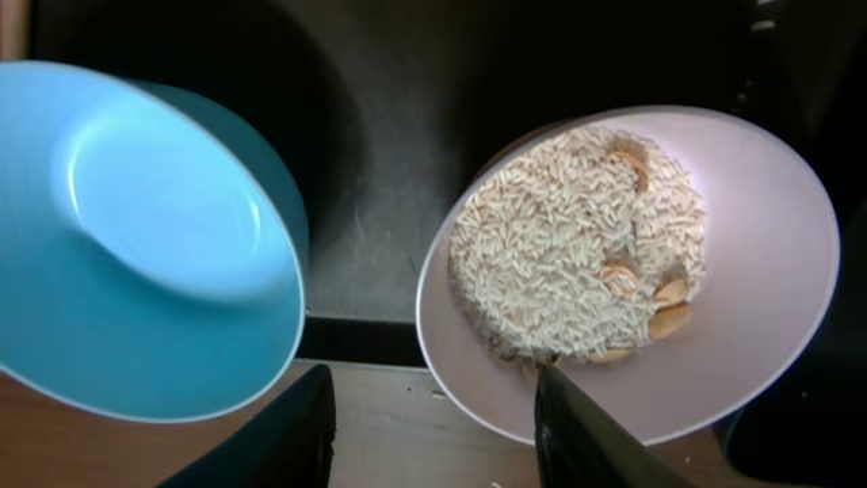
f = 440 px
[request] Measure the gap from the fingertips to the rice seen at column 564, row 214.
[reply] 9.0 cm
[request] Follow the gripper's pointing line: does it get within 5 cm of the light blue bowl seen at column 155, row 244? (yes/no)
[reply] no
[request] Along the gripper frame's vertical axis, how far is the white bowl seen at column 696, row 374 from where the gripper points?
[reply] 3.7 cm down
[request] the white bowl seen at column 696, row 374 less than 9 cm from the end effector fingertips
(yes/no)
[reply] no
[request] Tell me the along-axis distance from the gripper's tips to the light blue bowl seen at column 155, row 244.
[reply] 8.4 cm
